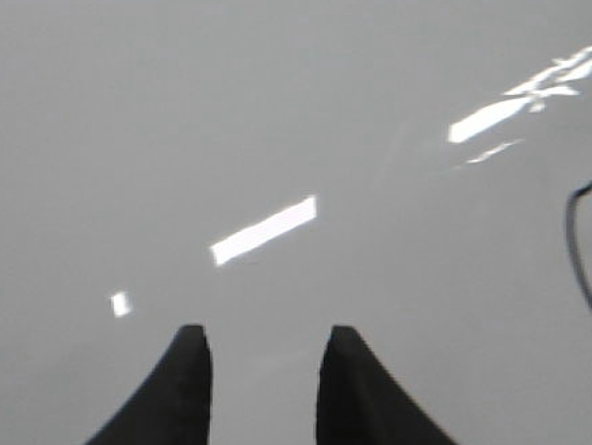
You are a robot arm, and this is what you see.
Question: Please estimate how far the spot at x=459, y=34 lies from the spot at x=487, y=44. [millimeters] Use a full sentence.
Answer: The spot at x=459, y=34 and the spot at x=487, y=44 sit about 13 millimeters from each other.

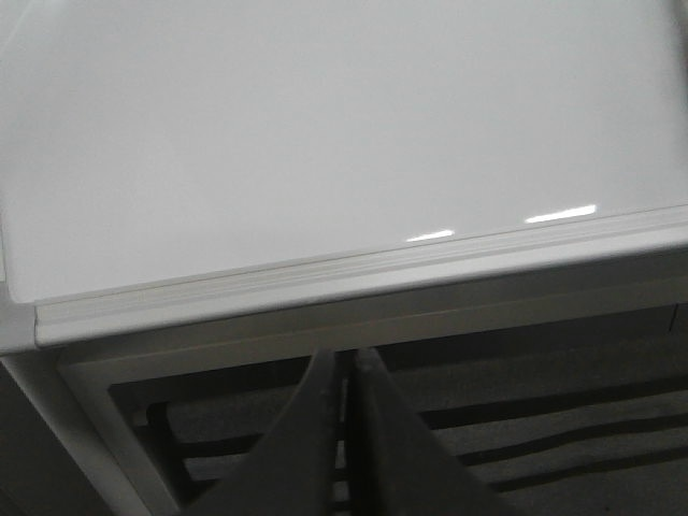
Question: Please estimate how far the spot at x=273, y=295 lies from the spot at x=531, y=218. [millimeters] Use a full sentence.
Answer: The spot at x=273, y=295 and the spot at x=531, y=218 sit about 112 millimeters from each other.

